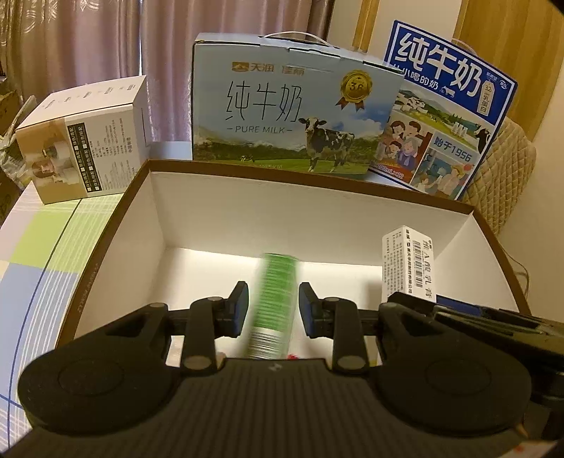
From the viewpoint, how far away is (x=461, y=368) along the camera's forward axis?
48 mm

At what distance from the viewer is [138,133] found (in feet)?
0.951

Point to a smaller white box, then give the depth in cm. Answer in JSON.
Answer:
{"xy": [91, 133], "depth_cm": 24.9}

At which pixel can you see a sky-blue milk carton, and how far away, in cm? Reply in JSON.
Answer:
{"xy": [293, 116], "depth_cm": 31.3}

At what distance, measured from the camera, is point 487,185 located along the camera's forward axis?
50.8 centimetres

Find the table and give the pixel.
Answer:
(42, 253)

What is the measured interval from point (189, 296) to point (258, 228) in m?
0.097

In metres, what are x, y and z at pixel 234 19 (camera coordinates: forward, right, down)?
(0.906, -0.186, -0.917)

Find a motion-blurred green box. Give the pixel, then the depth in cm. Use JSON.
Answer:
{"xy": [275, 302], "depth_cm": 19.7}

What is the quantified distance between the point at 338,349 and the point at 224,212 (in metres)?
0.193

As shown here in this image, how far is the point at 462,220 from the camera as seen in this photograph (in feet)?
0.811

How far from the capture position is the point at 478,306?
0.151 meters

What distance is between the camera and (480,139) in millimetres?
325

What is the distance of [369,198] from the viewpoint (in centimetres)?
23.1

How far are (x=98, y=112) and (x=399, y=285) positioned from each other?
1.154 ft

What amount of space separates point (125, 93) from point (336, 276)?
1.142 ft

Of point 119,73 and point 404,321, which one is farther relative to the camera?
point 119,73

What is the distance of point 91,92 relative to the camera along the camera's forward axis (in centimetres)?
26.7

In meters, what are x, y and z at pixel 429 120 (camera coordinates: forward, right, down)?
(0.355, 0.253, -0.171)

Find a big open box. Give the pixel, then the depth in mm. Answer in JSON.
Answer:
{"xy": [247, 211], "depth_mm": 242}

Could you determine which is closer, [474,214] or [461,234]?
[474,214]

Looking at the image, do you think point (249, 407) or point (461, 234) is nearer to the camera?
point (249, 407)
